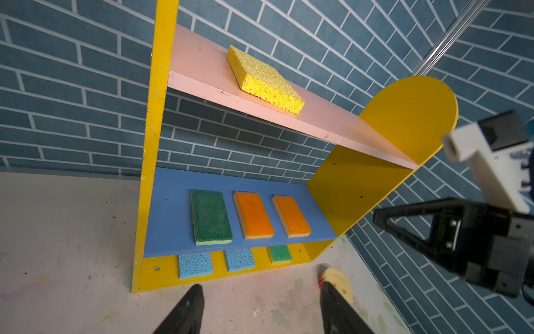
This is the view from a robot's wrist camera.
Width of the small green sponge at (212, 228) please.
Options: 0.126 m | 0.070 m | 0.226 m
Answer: 0.070 m
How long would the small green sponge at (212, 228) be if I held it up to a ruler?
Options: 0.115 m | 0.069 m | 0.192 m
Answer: 0.115 m
